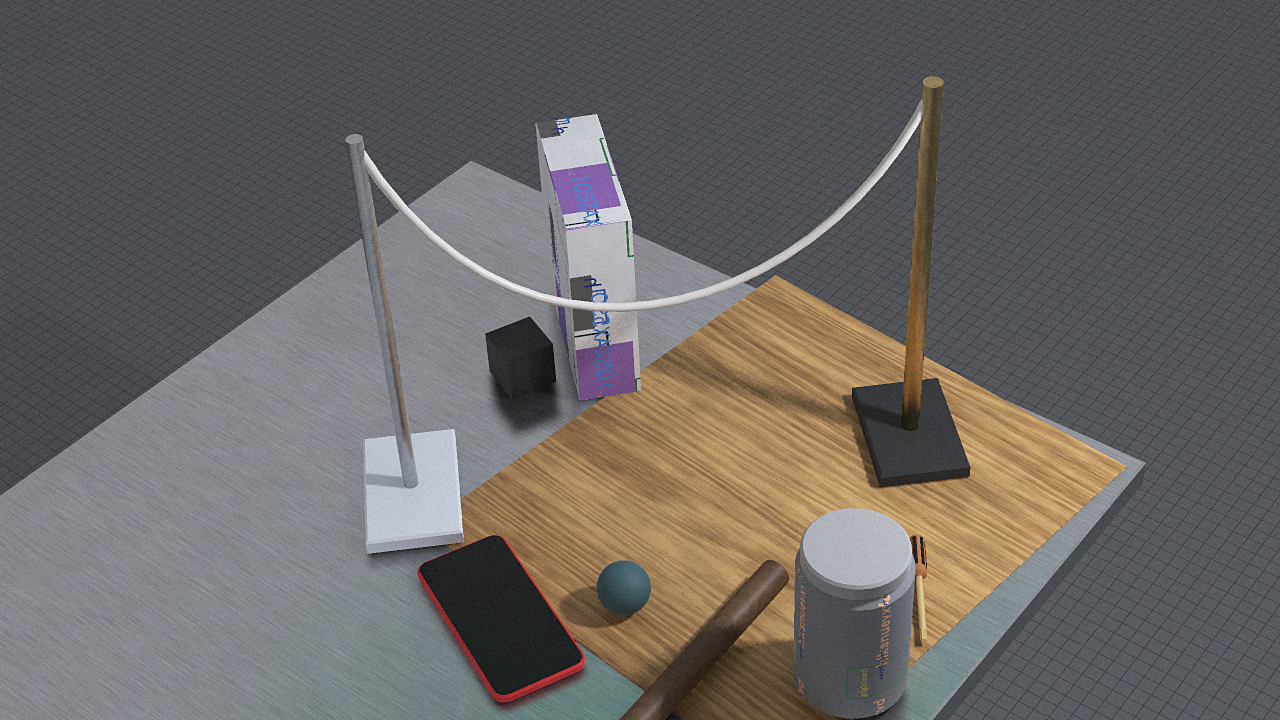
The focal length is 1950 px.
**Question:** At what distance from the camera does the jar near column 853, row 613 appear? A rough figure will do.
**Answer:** 1.4 m.

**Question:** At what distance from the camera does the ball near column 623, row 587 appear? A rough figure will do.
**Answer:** 1.5 m.

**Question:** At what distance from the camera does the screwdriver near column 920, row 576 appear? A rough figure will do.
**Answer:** 1.5 m.

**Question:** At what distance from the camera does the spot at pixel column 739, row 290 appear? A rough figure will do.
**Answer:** 1.8 m.

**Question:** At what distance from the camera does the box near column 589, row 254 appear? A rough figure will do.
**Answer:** 1.6 m.

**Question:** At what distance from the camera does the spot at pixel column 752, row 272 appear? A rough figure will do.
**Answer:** 1.5 m.

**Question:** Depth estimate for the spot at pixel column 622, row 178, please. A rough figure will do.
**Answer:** 3.1 m.

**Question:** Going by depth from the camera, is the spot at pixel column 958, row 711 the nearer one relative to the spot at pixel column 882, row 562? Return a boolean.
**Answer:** False

